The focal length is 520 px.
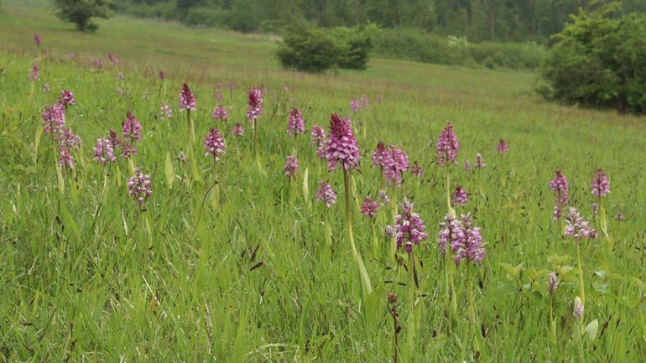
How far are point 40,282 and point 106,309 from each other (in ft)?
0.97

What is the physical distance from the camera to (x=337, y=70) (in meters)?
33.4

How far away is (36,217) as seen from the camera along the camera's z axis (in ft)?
9.06

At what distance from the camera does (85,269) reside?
2.29 meters

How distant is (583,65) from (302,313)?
2792cm

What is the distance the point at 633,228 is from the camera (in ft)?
16.0

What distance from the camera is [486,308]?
2.30 m

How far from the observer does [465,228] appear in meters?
2.02

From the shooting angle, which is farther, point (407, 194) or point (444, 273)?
point (407, 194)

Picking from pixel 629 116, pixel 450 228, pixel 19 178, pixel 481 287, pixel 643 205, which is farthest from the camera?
pixel 629 116

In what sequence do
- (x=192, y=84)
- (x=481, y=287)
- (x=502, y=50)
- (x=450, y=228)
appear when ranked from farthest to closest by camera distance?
(x=502, y=50), (x=192, y=84), (x=481, y=287), (x=450, y=228)

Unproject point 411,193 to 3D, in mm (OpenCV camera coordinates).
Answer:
(736, 98, 4348)

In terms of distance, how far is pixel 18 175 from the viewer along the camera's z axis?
3520 millimetres

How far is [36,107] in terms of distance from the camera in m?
5.25

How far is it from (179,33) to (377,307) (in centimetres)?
5690

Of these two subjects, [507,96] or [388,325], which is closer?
[388,325]

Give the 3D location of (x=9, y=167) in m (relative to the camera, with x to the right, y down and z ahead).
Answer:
(-2.10, -0.10, 3.50)

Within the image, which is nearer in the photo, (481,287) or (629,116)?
(481,287)

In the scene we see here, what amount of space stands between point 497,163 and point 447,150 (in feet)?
16.8

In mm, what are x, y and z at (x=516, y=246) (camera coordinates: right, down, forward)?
(1205, 408, 3260)

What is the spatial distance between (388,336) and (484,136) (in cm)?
1002

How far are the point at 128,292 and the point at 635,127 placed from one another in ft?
63.6

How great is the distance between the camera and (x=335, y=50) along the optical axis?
32656 mm
